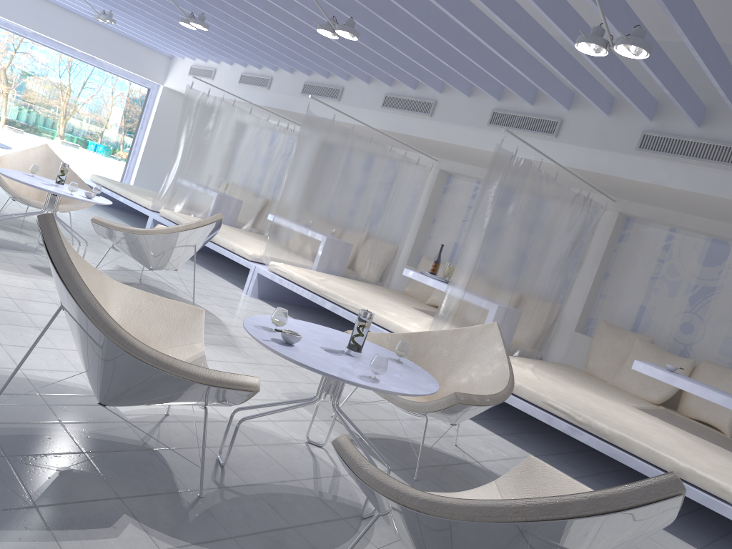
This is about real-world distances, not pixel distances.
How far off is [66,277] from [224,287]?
4180 mm

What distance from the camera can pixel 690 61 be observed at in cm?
467

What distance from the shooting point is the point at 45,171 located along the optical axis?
5.84m

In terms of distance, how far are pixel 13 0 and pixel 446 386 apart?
8228 millimetres

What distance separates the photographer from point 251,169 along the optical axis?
829 cm

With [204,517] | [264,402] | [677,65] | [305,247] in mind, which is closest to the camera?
[204,517]

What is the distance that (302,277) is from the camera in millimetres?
5640

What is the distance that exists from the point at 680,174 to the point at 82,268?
160 inches

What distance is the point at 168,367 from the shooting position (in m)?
1.89

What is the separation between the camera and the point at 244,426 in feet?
9.47

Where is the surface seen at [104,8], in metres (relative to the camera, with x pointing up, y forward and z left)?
(3.28, 7.81, 3.22)

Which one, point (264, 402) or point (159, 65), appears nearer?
point (264, 402)

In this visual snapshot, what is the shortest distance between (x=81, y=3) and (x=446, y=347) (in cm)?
738

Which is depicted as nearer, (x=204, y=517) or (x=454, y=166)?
(x=204, y=517)

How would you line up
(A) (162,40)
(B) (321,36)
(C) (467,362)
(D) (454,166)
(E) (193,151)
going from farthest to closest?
(A) (162,40), (E) (193,151), (D) (454,166), (B) (321,36), (C) (467,362)

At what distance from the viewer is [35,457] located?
6.70 feet

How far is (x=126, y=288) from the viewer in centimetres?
259

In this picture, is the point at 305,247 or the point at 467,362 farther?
the point at 305,247

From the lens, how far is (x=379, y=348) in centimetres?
288

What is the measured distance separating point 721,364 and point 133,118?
1032 cm

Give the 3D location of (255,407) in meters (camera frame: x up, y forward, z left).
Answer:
(-0.52, 2.49, 0.43)

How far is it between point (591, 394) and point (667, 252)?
1938mm

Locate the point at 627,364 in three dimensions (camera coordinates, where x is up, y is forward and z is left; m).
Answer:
(-0.77, 5.38, -2.22)
